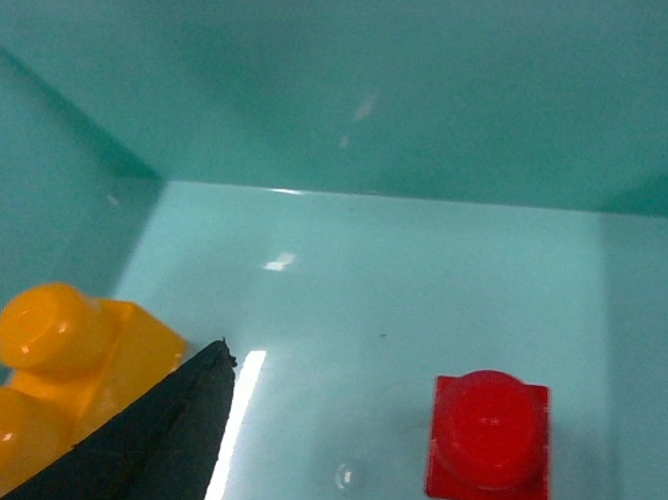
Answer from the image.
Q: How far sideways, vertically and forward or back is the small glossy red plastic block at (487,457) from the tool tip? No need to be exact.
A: Right 1 cm, then down 3 cm, then forward 0 cm.
